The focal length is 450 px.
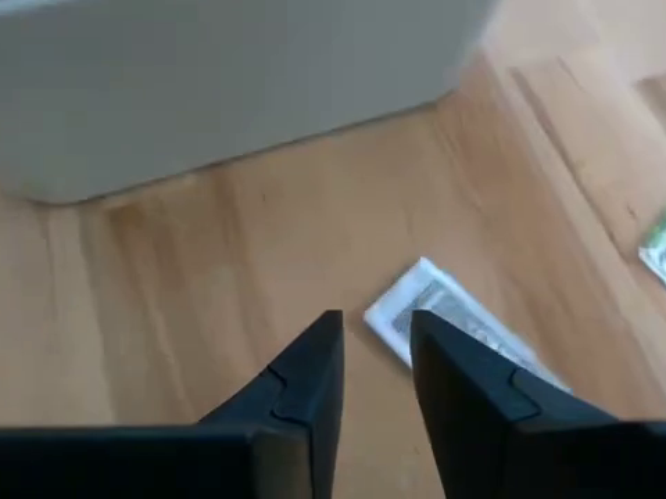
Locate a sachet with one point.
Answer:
(447,313)

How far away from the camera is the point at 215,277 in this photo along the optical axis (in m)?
0.15

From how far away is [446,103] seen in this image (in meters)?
0.18

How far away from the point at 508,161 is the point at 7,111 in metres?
0.16

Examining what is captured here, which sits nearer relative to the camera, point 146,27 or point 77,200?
point 146,27

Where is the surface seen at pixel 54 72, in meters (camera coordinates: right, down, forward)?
(-0.064, -0.041, 0.103)

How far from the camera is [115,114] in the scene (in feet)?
0.40

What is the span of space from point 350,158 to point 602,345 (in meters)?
0.11

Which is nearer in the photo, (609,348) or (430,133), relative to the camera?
(609,348)

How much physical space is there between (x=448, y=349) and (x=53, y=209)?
0.15m

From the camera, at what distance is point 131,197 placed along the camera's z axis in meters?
0.16

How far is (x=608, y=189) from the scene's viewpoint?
166mm

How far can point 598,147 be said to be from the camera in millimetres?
172

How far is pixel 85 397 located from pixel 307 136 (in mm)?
113

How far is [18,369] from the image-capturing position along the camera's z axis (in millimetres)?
141

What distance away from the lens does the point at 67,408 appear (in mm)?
137

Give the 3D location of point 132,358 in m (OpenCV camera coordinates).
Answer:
(-0.063, 0.034, 0.142)

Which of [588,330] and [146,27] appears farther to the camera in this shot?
[588,330]
